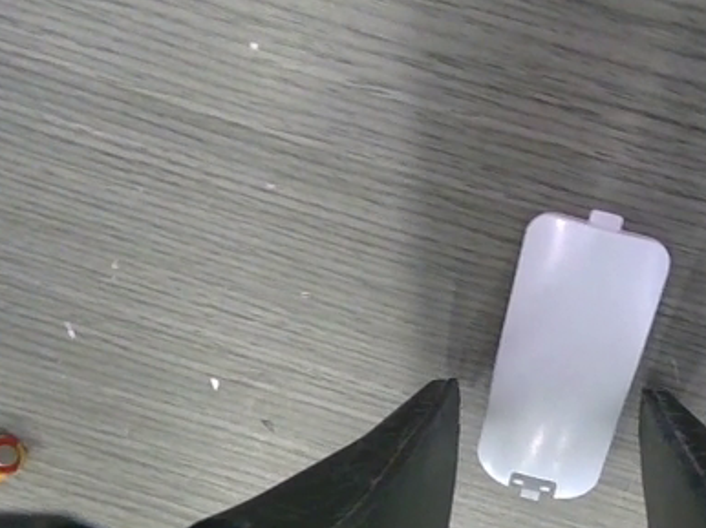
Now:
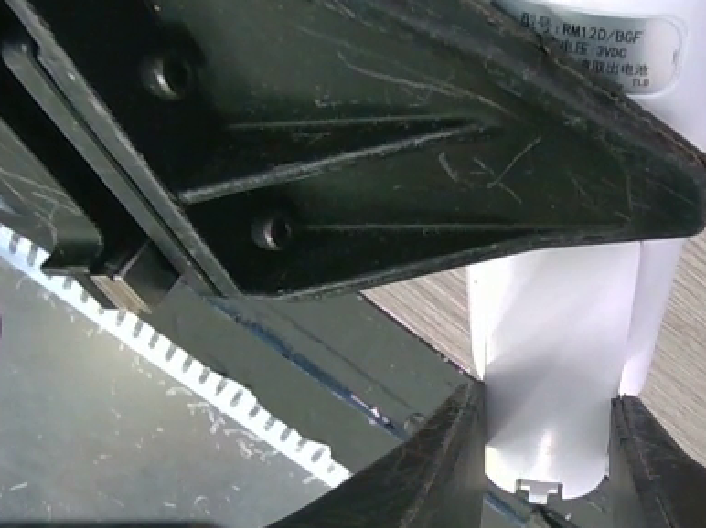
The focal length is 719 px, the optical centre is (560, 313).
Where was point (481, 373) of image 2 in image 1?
moved
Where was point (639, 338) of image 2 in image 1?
moved
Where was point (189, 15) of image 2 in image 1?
out of view
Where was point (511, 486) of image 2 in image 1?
moved
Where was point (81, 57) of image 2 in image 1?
moved
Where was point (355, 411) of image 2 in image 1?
out of view
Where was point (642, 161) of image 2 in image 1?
moved
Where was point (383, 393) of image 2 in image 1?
out of view
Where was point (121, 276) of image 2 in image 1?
out of view
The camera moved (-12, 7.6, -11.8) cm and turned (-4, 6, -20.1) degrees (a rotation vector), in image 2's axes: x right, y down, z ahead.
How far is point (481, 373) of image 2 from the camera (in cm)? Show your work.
In image 1: it moved, so can't triangulate
Estimated depth ≈ 14.9 cm
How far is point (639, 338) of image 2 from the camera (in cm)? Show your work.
In image 1: it moved, so can't triangulate
Estimated depth ≈ 14.4 cm
